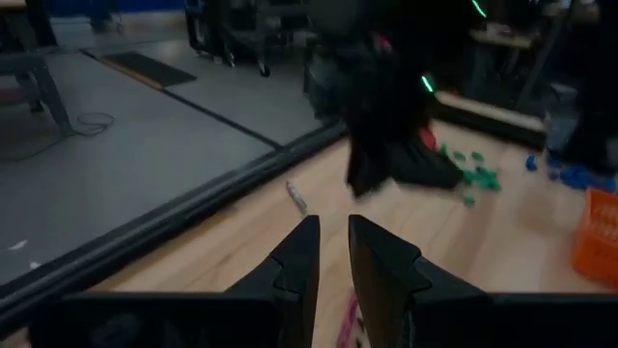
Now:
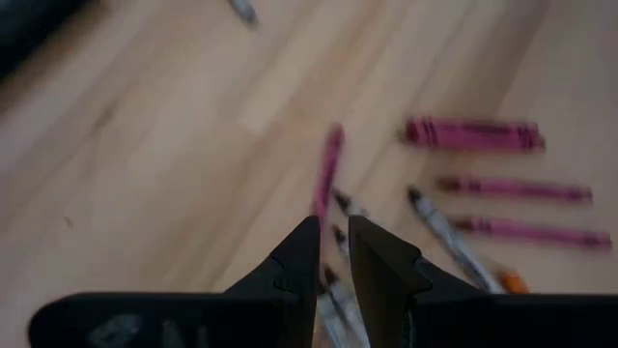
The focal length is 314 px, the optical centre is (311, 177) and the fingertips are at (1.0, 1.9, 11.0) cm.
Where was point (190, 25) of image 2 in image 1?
[279, 217]
